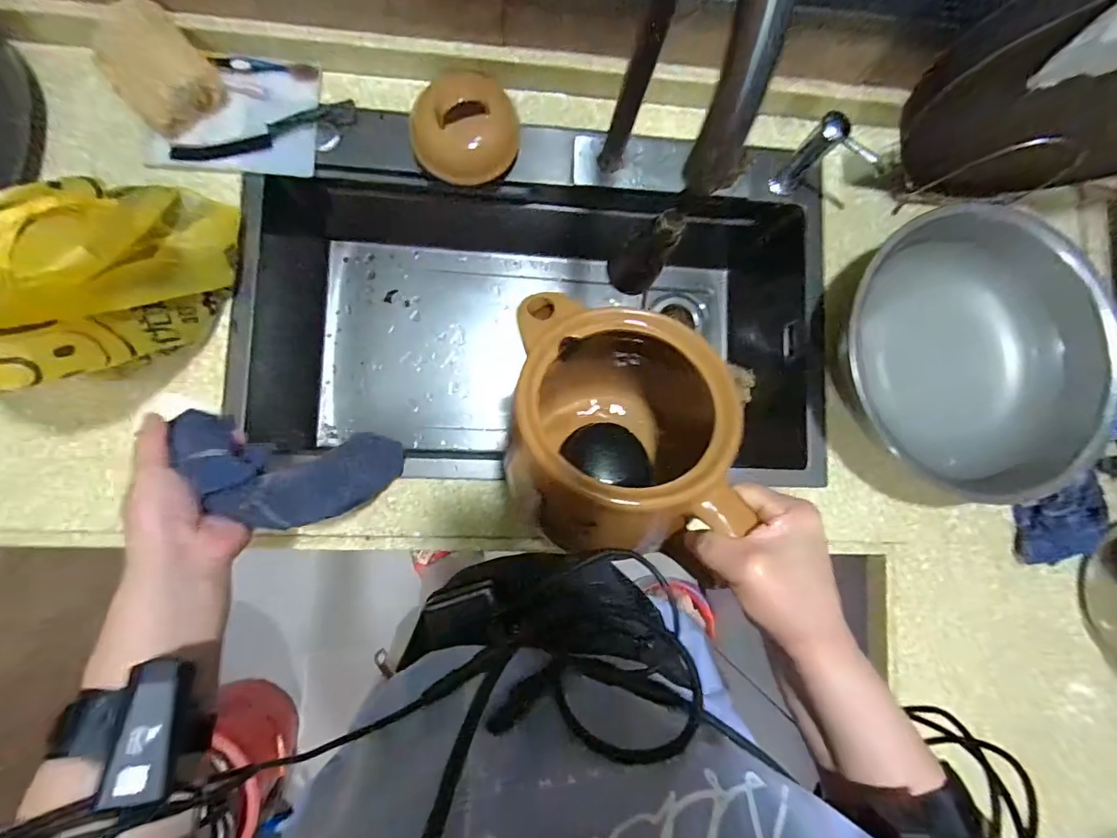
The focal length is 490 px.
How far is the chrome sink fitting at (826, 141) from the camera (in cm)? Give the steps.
Endpoints: (768, 188), (884, 160)
Actual size ≈ 14.7 cm
Apparent size = sqrt((884 - 768)^2 + (188 - 160)^2) = 119 px
Distance = focal length * actual size / apparent size = 490 * 14.7 / 119 = 60.5 cm
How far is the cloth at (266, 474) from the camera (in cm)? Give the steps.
Endpoints: (167, 443), (401, 476)
Actual size ≈ 23.2 cm
Apparent size = sqrt((401 - 167)^2 + (476 - 443)^2) = 236 px
Distance = focal length * actual size / apparent size = 490 * 23.2 / 236 = 48.2 cm
